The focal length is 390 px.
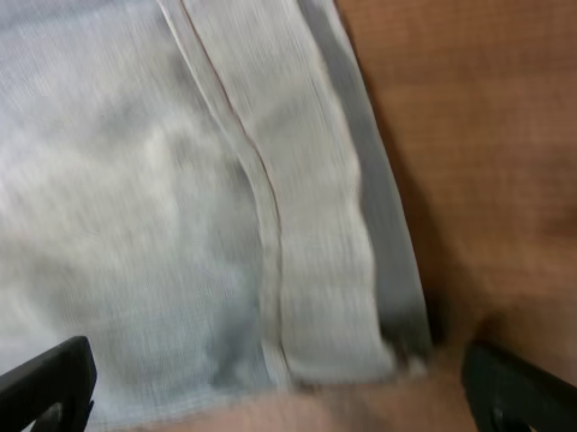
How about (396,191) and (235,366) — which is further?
(235,366)

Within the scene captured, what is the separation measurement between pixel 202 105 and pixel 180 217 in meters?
0.037

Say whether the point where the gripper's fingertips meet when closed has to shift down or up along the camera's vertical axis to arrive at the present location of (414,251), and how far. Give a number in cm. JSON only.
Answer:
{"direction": "up", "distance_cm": 2.6}

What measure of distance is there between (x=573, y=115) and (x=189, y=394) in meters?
0.140

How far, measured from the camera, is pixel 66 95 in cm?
13.8

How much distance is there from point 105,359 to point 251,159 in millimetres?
105

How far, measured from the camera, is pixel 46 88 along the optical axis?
14.1 cm

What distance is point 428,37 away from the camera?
9.0 cm

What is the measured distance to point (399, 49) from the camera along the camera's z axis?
9.3 centimetres

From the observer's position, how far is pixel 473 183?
0.300ft

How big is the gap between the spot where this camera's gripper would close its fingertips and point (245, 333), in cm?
3.2

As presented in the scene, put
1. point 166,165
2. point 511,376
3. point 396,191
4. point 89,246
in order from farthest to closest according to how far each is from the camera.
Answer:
point 89,246 > point 166,165 > point 396,191 > point 511,376

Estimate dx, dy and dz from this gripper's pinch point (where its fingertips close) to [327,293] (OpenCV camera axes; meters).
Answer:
(0.011, -0.014, 0.007)

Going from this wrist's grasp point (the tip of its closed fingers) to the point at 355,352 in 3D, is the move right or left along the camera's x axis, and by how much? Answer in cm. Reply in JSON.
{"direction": "right", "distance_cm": 1.7}

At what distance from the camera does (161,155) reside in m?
0.126

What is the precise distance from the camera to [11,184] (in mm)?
159

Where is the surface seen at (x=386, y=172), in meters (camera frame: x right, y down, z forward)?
(0.025, -0.011, 0.098)

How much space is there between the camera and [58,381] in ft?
0.259

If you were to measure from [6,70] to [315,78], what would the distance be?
12.6 cm

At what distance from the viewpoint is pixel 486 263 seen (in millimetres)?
93

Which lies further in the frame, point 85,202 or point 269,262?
point 85,202

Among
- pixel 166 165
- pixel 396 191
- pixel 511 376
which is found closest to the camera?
pixel 511 376

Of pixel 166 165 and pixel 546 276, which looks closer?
pixel 546 276

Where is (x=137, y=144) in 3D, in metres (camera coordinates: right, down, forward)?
(-0.050, -0.024, 0.129)

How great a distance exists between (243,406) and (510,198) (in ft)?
0.337

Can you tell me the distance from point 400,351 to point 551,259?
42 mm

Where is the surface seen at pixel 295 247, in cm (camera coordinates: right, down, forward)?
(0.2, 0.9, 10.7)
